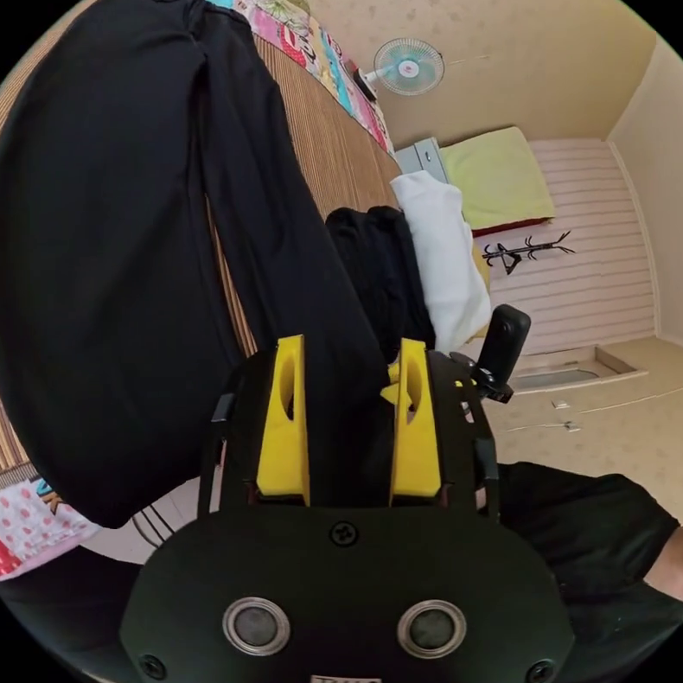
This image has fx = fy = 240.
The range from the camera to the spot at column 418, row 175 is 16.2 in.
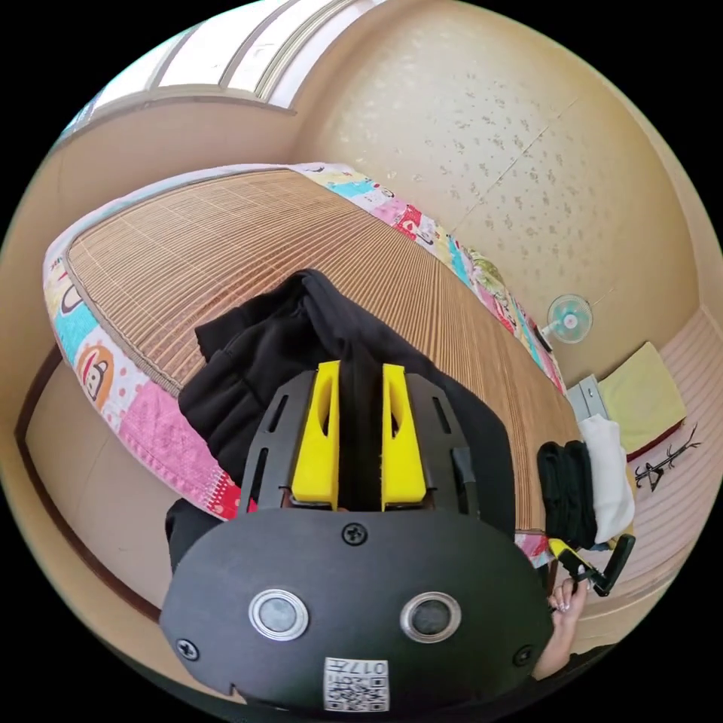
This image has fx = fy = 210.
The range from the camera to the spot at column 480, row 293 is 38.3 in.
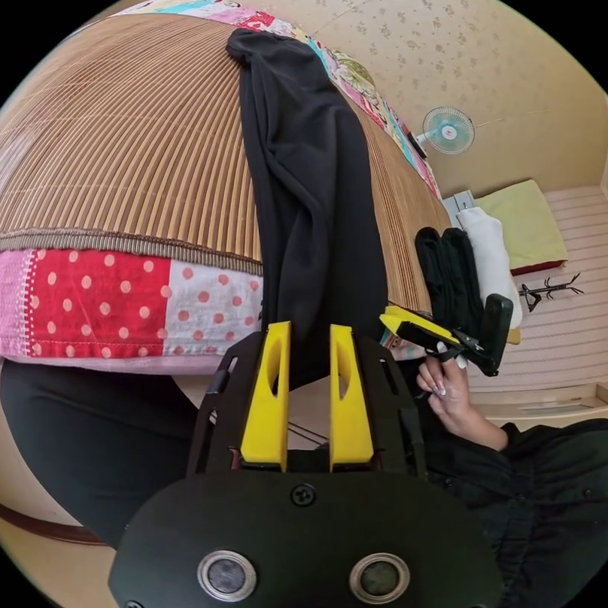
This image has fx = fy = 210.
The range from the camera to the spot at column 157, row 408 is 6.4 in.
